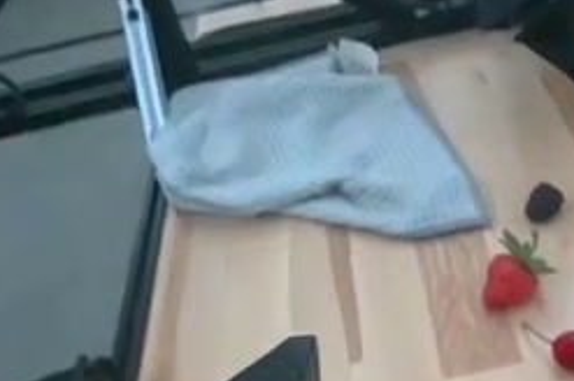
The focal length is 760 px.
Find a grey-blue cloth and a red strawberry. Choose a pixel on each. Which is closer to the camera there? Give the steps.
Grey-blue cloth: pixel (310, 142), depth: about 60.3 cm
Red strawberry: pixel (510, 286), depth: about 44.5 cm
Depths: 44.5 < 60.3
Closer to the camera: red strawberry
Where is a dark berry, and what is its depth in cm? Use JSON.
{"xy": [547, 200], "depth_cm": 49.9}
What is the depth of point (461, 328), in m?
0.451
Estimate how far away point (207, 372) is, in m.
0.461
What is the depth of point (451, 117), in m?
0.621
